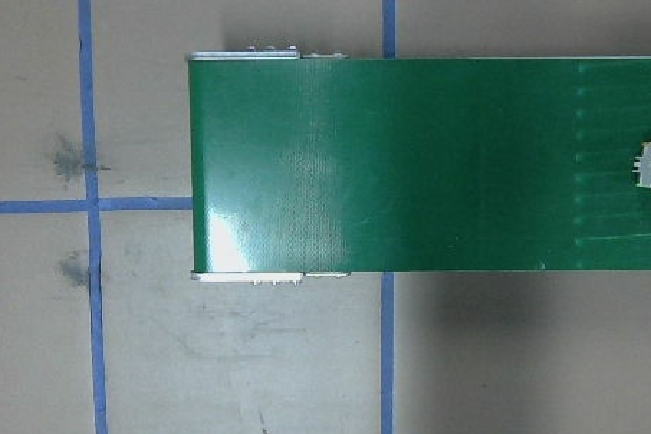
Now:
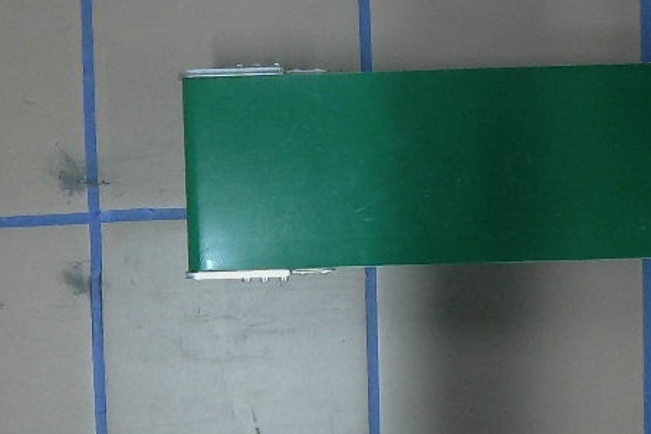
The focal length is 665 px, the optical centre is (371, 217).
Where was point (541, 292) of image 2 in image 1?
[567, 297]
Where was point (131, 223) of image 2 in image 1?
[132, 212]
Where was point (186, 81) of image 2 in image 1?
[192, 64]
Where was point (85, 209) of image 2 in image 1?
[83, 195]
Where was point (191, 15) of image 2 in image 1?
out of view
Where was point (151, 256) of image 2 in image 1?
[153, 248]
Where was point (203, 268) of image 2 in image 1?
[209, 269]
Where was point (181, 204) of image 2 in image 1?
[186, 194]
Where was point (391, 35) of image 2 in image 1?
[417, 14]
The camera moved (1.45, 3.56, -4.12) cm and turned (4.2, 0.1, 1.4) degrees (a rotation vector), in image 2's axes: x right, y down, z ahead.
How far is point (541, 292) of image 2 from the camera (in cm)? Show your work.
Match in image 1: (567, 297)
Lens distortion: small
With the camera's turn undone = (567, 297) rotated by (-4.2, -0.1, -1.4) degrees = (570, 342)
Shift in y = 342 − 292 = 50 px
Pixels from centre = 342 − 217 = 125 px
Depth = (focal length × move down − pixels from centre × move ahead) ÷ shift = (665 × 3.56 − 125 × (-4.12)) ÷ 50 = (2367.4 − (-515)) ÷ 50 = 2882.4 ÷ 50 = 57.6 cm
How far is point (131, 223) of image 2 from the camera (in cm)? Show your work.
Match in image 1: (132, 212)
Lens distortion: small
With the camera's turn undone = (132, 212) rotated by (-4.2, -0.1, -1.4) degrees = (131, 267)
Shift in y = 267 − 223 = 44 px
Pixels from centre = 267 − 217 = 50 px
Depth = (focal length × move down − pixels from centre × move ahead) ÷ shift = (665 × 3.56 − 50 × (-4.12)) ÷ 44 = (2367.4 − (-206)) ÷ 44 = 2573.4 ÷ 44 = 58.5 cm
